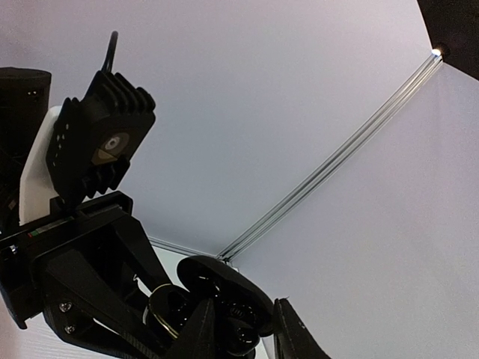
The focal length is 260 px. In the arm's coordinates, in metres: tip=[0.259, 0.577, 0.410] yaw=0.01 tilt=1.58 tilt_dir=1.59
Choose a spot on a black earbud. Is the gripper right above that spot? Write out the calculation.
Black earbud: at (236, 330)
Spot straight below the gripper: (240, 312)
Offset right in the image: about 0.000 m
Offset up in the image: about -0.008 m
Image right, in the arm's axes = (cos(yaw), sin(yaw)) = (cos(0.01), sin(0.01)) = (1.000, 0.010)
Image up, in the arm's axes = (-sin(yaw), cos(yaw)) = (-0.010, 1.000)
Move = offset right * image right + offset up * image up = 0.000 * (1.000, 0.010) + (-0.008) * (-0.010, 1.000) = (0.000, -0.008) m
Goal = tip + move = (0.259, 0.577) + (0.000, -0.008) = (0.259, 0.569) m
Length of the move = sqrt(0.000^2 + (-0.008)^2) = 0.008 m
Lined up (within 0.02 m)? 0.008 < 0.02, so yes
